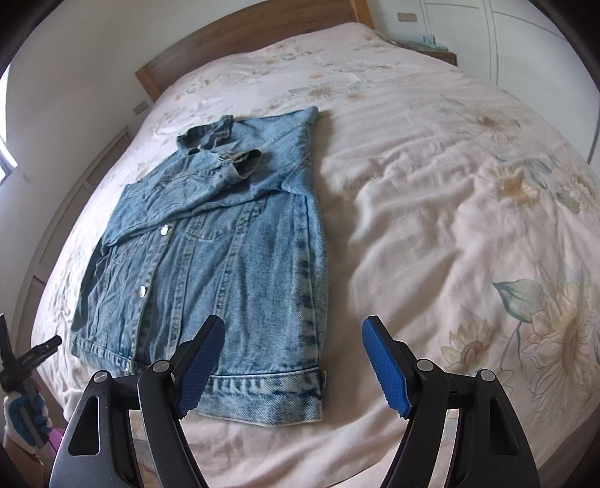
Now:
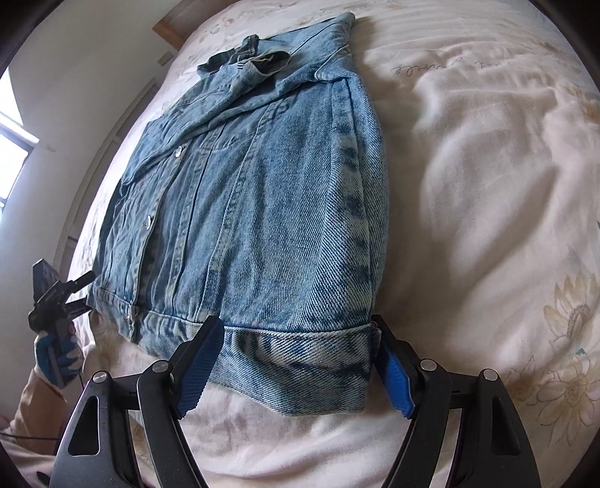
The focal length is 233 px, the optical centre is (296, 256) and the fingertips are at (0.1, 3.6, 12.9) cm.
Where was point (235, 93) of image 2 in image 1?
[217, 189]
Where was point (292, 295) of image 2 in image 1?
[270, 353]
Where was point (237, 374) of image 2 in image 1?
[235, 407]
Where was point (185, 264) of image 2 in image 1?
[183, 331]
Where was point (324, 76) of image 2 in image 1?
[289, 190]
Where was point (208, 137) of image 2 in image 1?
[192, 223]
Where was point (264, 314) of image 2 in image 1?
[253, 366]
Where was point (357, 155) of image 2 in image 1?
[309, 265]
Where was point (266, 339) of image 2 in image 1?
[256, 379]
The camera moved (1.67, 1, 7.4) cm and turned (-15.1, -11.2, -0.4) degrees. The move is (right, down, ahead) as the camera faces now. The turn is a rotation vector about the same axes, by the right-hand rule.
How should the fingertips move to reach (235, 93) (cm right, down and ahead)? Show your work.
In image 1: (217, 189)
Lens distortion: too large to triangulate
Depth by eye ≈ 20.1 cm
Right of the camera ≈ -6.6 cm
Down from the camera ≈ -17.8 cm
From the fingertips = (right, down, depth) − fingertips = (-6.6, -17.8, 20.1) − (0.1, 3.6, 12.9) = (-6.7, -21.4, 7.2) cm
If I closed now, would that point be between the fingertips? no
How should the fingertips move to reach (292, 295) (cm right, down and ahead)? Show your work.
In image 1: (270, 353)
Lens distortion: too large to triangulate
Depth by eye ≈ 11.0 cm
Right of the camera = (x − centre x) × depth / focal length = (292 − 296) × 11.0 / 233 = -0.2 cm
Down from the camera = (y − centre y) × depth / focal length = (295 − 256) × 11.0 / 233 = 1.8 cm
From the fingertips = (right, down, depth) − fingertips = (-0.2, 1.8, 11.0) − (0.1, 3.6, 12.9) = (-0.3, -1.8, -1.9) cm
If I closed now, would that point be between the fingertips? no
